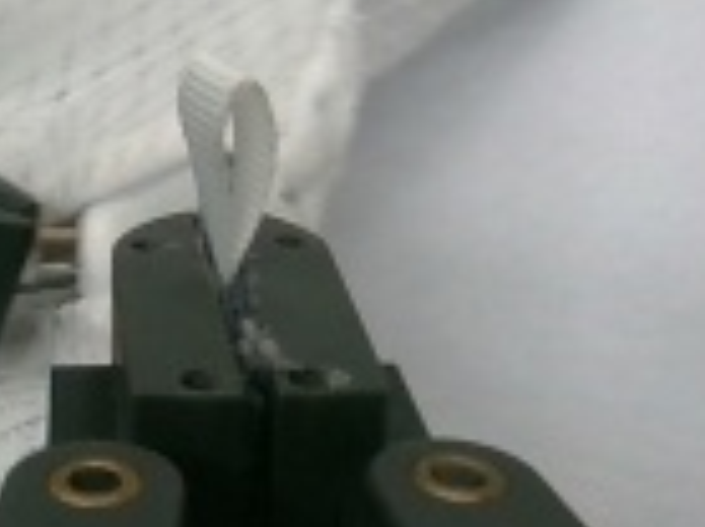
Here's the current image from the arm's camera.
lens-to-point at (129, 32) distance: 190 mm
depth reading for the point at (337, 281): 101 mm
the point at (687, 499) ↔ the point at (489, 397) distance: 25 mm
